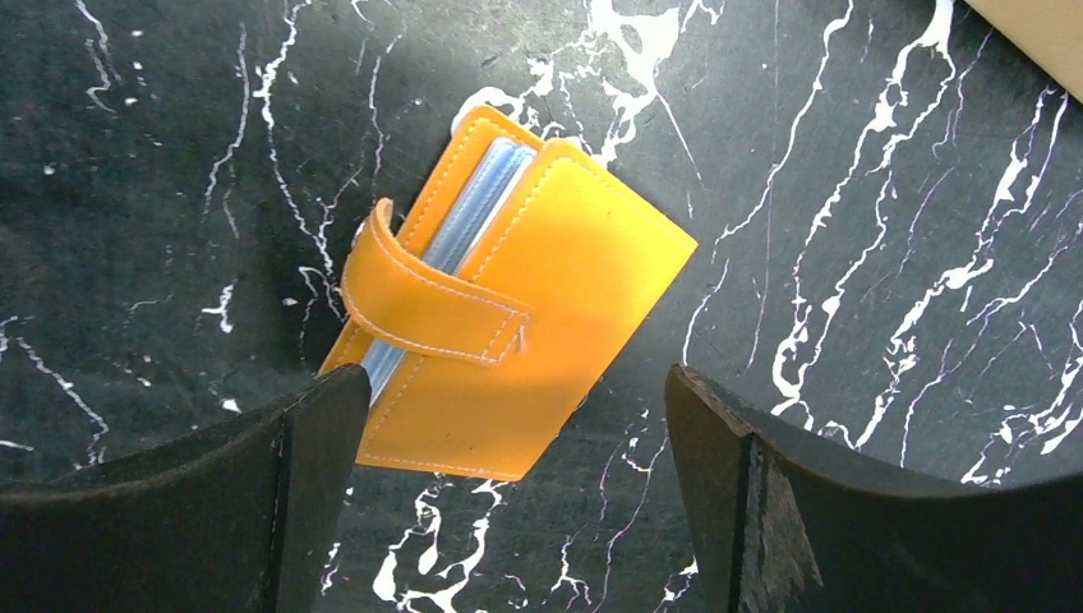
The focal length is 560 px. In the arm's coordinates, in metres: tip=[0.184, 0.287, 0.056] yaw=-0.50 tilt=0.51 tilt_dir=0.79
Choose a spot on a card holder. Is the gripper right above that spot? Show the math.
Card holder: at (502, 300)
Going straight down, the gripper lands at: (508, 359)
Offset right in the picture ≈ -0.002 m
Offset up in the picture ≈ 0.021 m
Picture right, in the arm's axes = (cos(yaw), sin(yaw)) = (cos(-0.50), sin(-0.50)) = (0.878, -0.479)
Picture up, in the arm's axes = (-sin(yaw), cos(yaw)) = (0.479, 0.878)
Move = offset right × picture right + offset up × picture up = -0.002 × (0.878, -0.479) + 0.021 × (0.479, 0.878) = (0.008, 0.019) m
New position = tip + move = (0.184, 0.287) + (0.008, 0.019) = (0.192, 0.306) m
Distance to move = √(0.008² + 0.019²) = 0.021 m
Lined up (within 0.02 m)? 0.021 ≥ 0.02, so no
